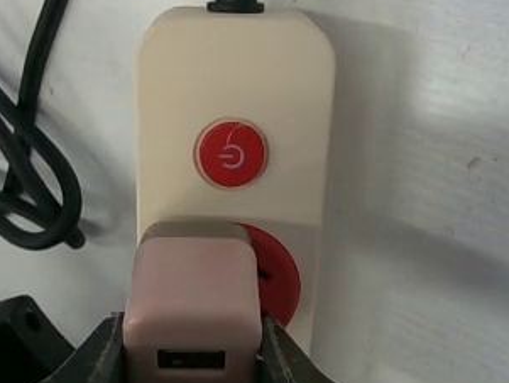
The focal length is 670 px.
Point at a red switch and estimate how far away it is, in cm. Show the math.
Pixel: (232, 151)
Edges: (195, 154), (266, 154)
Size in the image = 266 - 195 = 71 px
Real size ~ 1.6 cm
Depth = focal length * real size / size in the image = 670 * 1.6 / 71 = 15.1 cm
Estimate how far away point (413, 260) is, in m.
0.176
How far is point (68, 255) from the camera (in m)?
0.287
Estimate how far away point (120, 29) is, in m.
0.219
